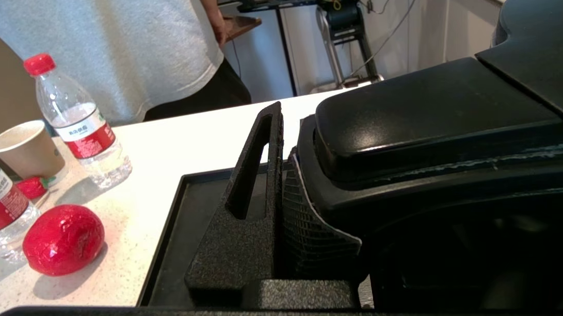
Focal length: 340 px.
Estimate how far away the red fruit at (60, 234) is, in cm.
38.6
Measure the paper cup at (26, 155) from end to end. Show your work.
Actual size ≈ 9.3 cm
Opposite edges: (11, 128), (38, 176)
Size in pixels = sqrt((38 - 11)^2 + (176 - 128)^2) = 55 px
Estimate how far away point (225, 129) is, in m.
0.589
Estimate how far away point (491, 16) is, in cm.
95.8
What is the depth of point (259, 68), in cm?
187.1
